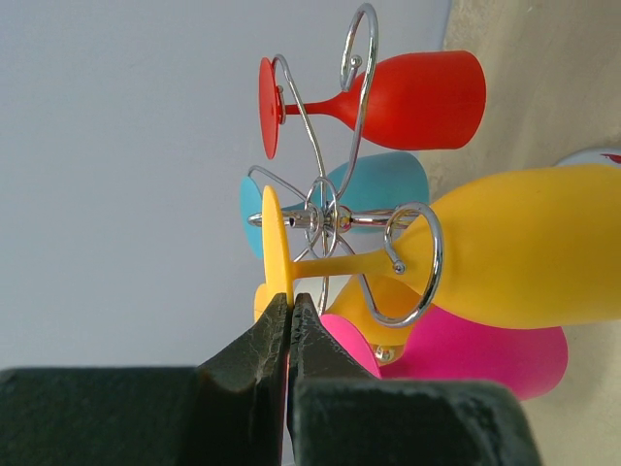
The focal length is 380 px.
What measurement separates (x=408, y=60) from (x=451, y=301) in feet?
0.698

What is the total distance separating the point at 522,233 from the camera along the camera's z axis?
153mm

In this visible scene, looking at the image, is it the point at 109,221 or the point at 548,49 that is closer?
the point at 548,49

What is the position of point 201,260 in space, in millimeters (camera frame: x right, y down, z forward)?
(-180, 38, 594)

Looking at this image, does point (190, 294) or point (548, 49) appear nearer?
point (548, 49)

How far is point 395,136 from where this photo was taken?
306 millimetres

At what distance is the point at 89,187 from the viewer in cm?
49.5

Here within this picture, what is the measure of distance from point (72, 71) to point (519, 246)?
0.511 metres

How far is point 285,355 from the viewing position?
0.089 meters

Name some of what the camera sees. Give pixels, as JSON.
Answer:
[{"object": "silver wire wine glass rack", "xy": [325, 216]}, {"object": "yellow glass", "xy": [525, 248]}]

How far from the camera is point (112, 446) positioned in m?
0.030

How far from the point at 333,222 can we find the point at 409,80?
0.133m

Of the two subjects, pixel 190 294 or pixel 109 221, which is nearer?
pixel 109 221

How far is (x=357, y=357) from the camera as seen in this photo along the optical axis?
0.188 metres

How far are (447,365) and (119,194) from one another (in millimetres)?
470

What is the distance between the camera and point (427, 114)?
294 millimetres

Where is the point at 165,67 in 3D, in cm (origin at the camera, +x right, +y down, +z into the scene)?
(-19.2, -21.6, 48.0)

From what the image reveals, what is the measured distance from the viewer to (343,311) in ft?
1.043
